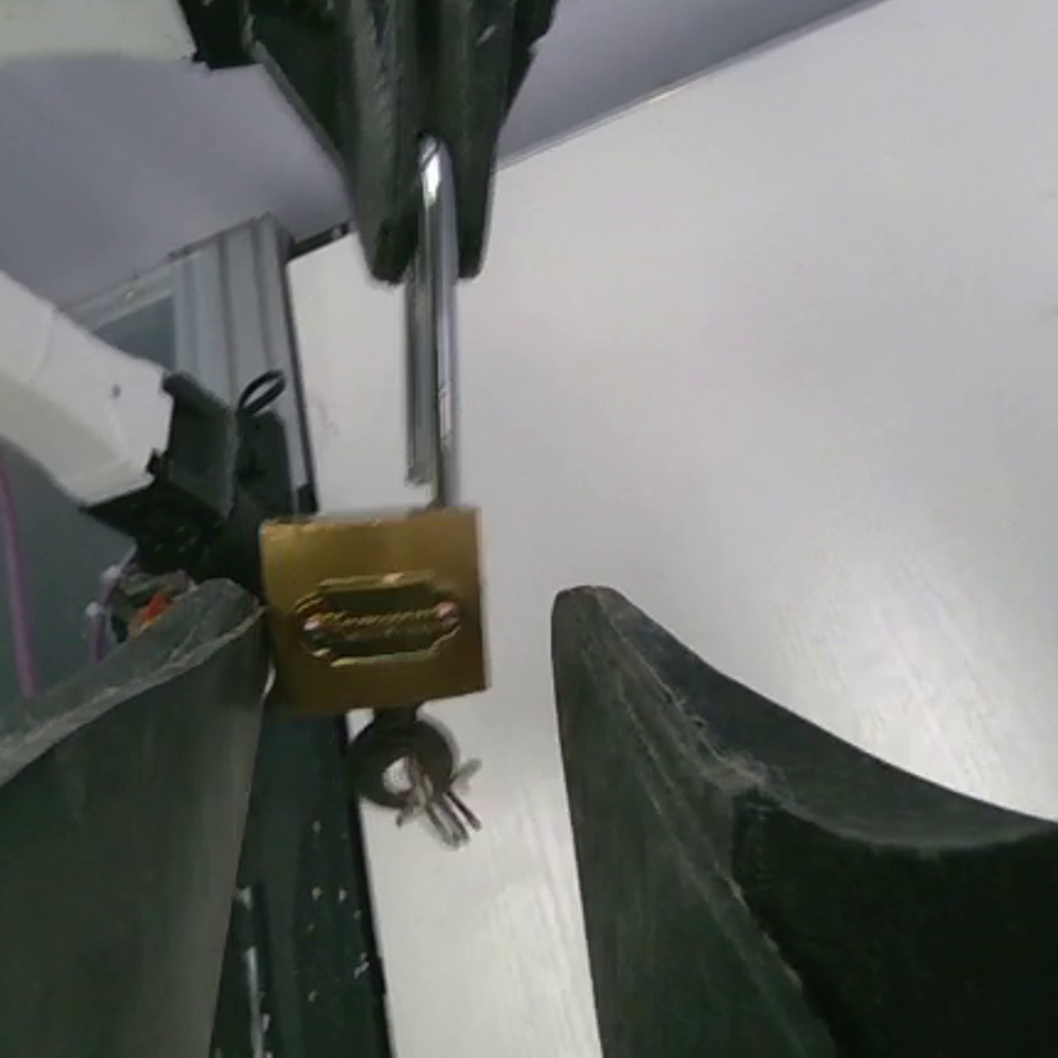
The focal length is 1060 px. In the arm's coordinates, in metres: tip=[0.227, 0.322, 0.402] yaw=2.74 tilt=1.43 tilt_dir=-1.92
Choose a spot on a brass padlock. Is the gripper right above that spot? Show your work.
Brass padlock: at (370, 576)
Going straight down, the gripper lands at: (407, 592)
Error right in the image ≈ -0.003 m
Error up in the image ≈ -0.001 m
Image right, in the arm's axes = (cos(yaw), sin(yaw)) = (cos(2.74), sin(2.74)) = (-0.920, 0.391)
Image up, in the arm's axes = (-sin(yaw), cos(yaw)) = (-0.391, -0.920)
Move = error right × image right + error up × image up = -0.003 × (-0.920, 0.391) + (-0.001) × (-0.391, -0.920) = (0.003, 0.000) m
New position = tip + move = (0.227, 0.322) + (0.003, 0.000) = (0.230, 0.322) m
Distance to move = √(0.003² + 0.000²) = 0.003 m
Lined up (within 0.02 m)? 0.003 < 0.02, so yes
